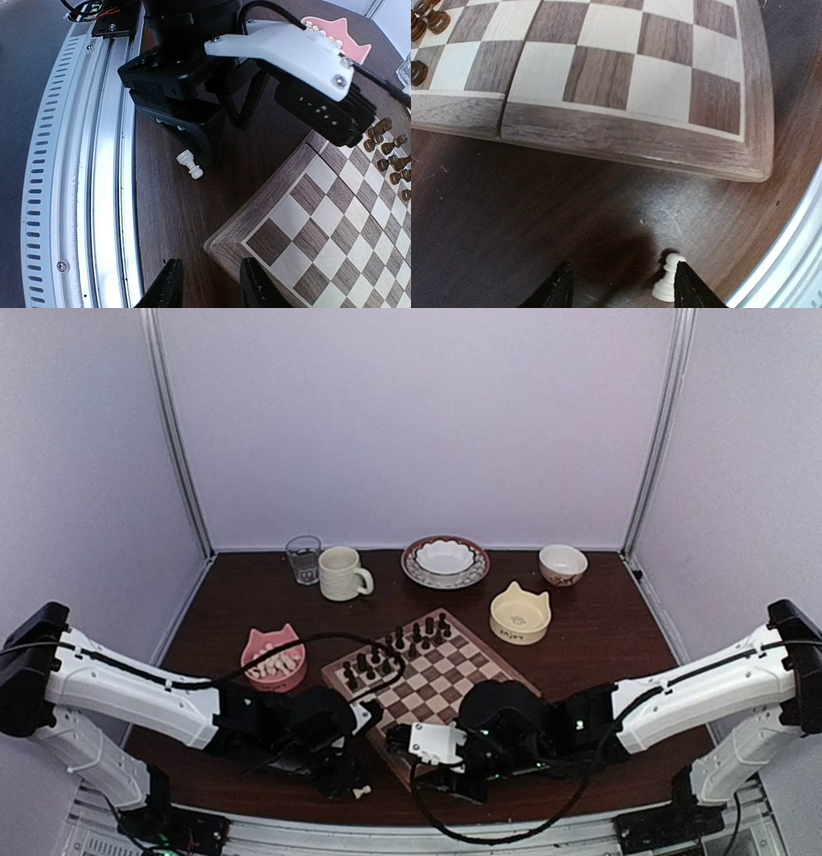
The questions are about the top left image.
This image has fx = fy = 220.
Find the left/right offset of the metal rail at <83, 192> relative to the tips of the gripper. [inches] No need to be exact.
5 inches left
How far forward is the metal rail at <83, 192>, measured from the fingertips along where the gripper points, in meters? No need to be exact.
0.09 meters
